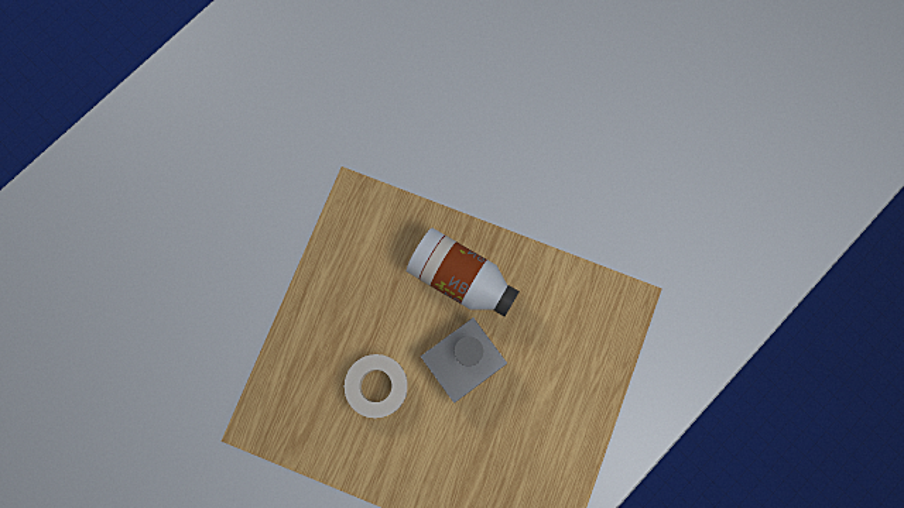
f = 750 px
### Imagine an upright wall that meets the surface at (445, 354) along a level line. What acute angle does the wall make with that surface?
About 90 deg

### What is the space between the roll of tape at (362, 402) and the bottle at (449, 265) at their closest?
About 82 mm

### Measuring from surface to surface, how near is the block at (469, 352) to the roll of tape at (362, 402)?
About 22 mm

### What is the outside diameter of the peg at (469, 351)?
About 28 mm

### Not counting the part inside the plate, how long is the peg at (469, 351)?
About 12 mm

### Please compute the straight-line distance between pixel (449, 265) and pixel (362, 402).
About 160 mm

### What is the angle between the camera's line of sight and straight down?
About 11 deg

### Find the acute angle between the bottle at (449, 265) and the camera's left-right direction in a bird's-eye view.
About 31 deg

